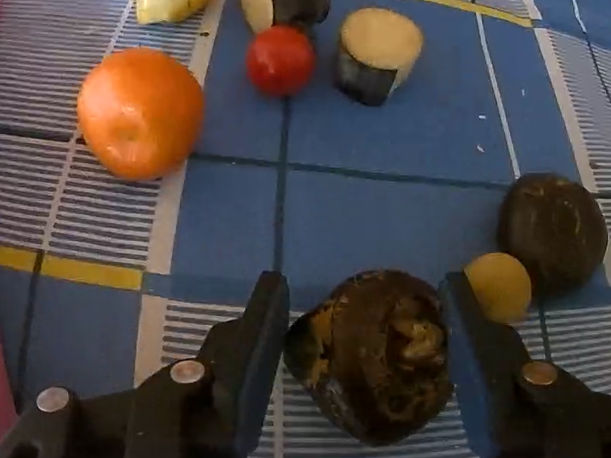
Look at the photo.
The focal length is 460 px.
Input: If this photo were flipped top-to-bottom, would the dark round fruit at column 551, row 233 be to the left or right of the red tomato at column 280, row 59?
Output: right
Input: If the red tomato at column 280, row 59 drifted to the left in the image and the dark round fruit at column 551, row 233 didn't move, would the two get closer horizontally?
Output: no
